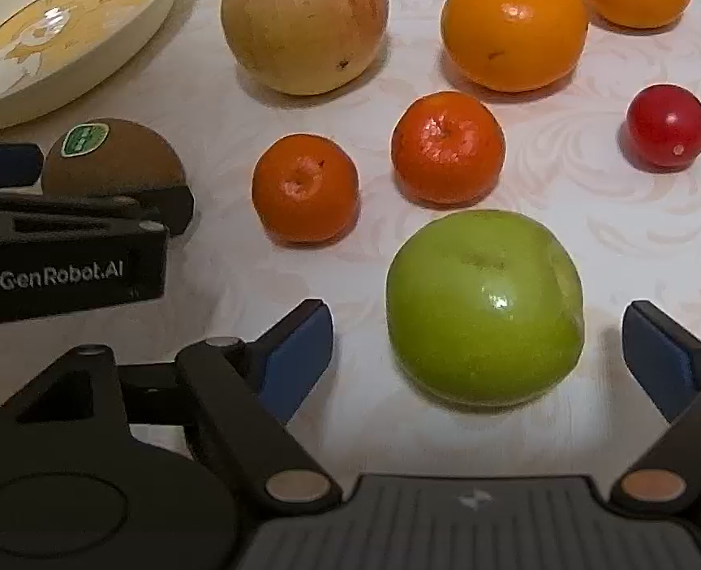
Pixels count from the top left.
[request] How far off is pixel (44, 305) from whoever took this picture? Write numbers in words.
[reply] Twelve centimetres.
[request] Camera-to-pixel (634, 491) range? Write numbers in words.
[reply] Six centimetres.
[request] In this picture, how far from the camera is pixel (376, 189)? Write numbers in words.
[reply] Twenty-two centimetres.
[request] How far does the camera sit from pixel (266, 537)? Write numbers in words.
[reply] Six centimetres.
[request] Pixel (152, 151) nearer to the lens than pixel (480, 284)?
[reply] No.
